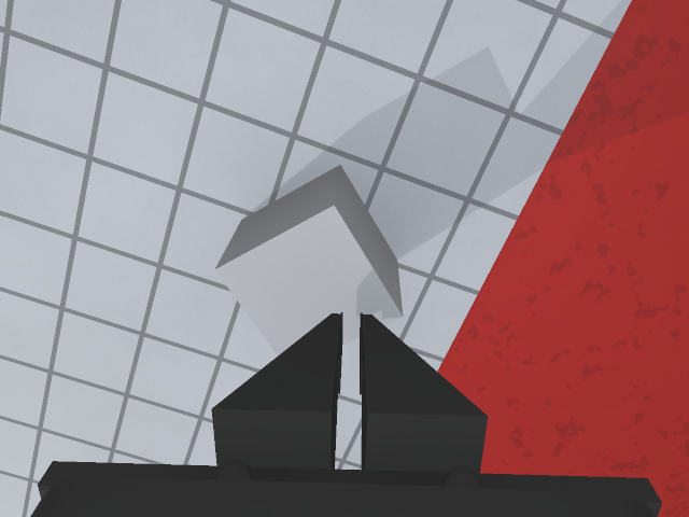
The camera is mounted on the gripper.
To point the jaws dead-on at the block, how much should they move horizontally and vertically in the gripper frame?
left: 0.4 in, up: 0.6 in
By how much should the gripper move forward to bring its tips level with the surface at 615,241?
~1.5 in
to get to the surface at 34,464, which way does the gripper go and how far on each axis
left: 4.7 in, down: 3.4 in, forward: 1.7 in
